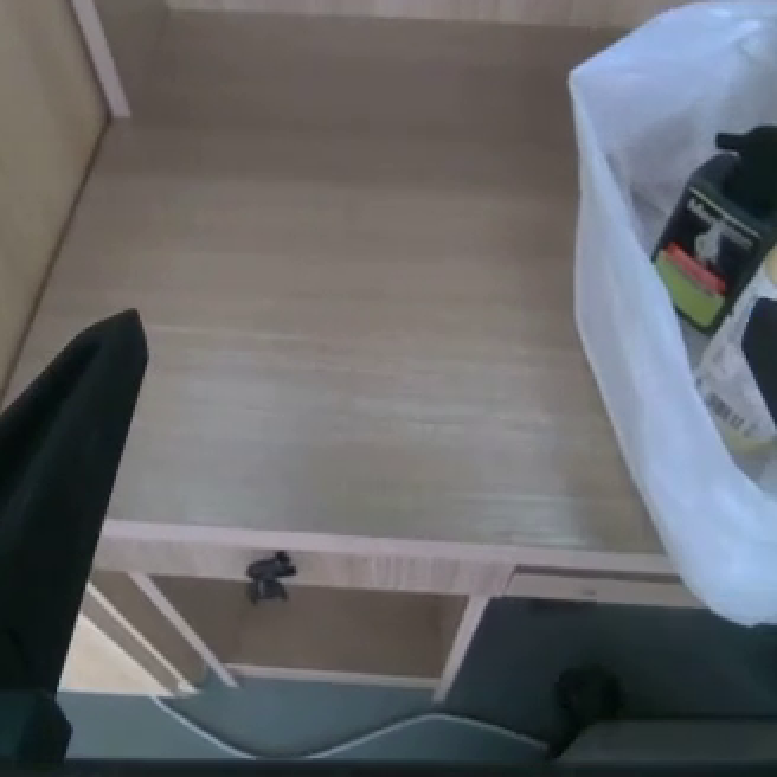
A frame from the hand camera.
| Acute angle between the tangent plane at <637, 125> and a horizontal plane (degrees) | 74 degrees |
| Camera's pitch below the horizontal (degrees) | 59 degrees |
